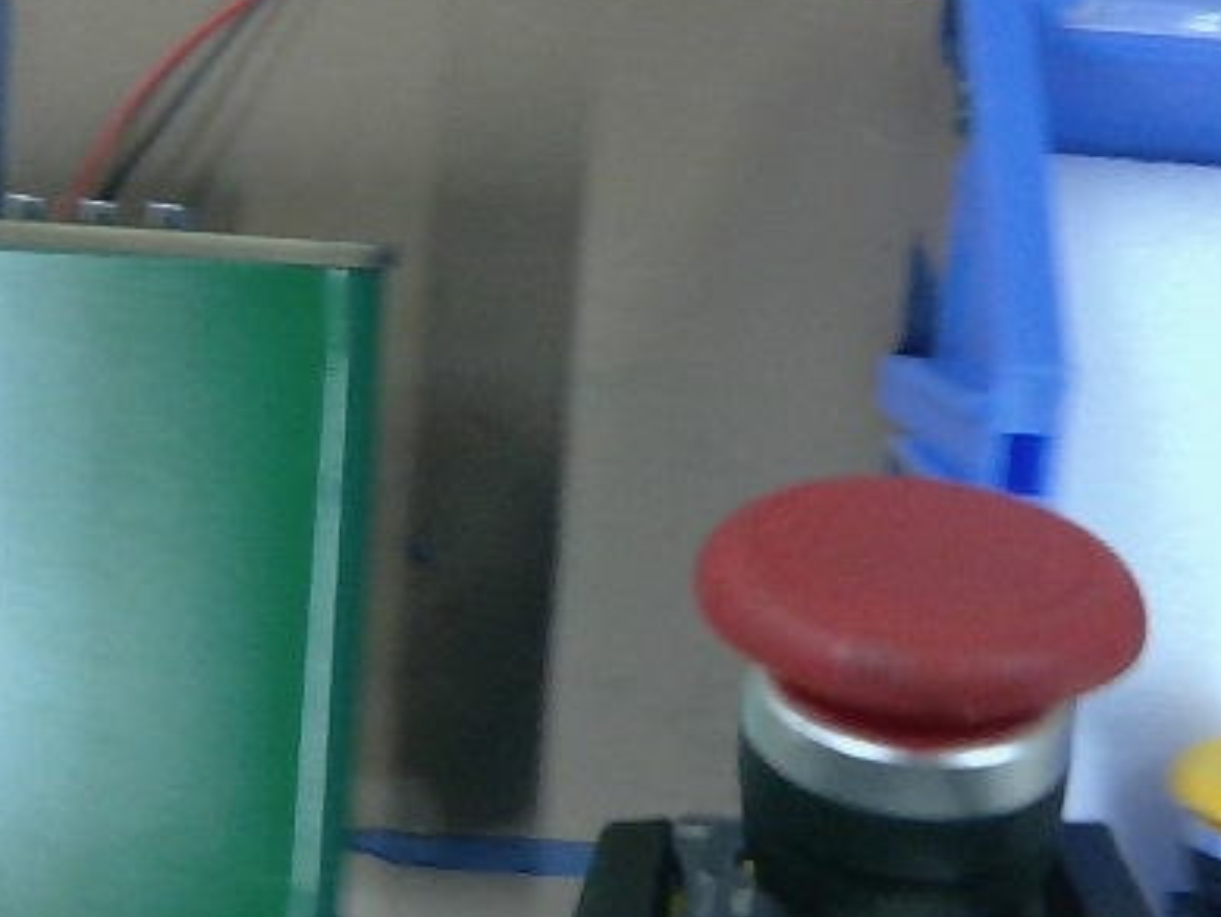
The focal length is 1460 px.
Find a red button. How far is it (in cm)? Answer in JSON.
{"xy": [921, 610], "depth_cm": 12.6}
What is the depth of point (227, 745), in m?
0.310
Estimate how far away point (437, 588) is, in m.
0.379
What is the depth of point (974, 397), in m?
0.257
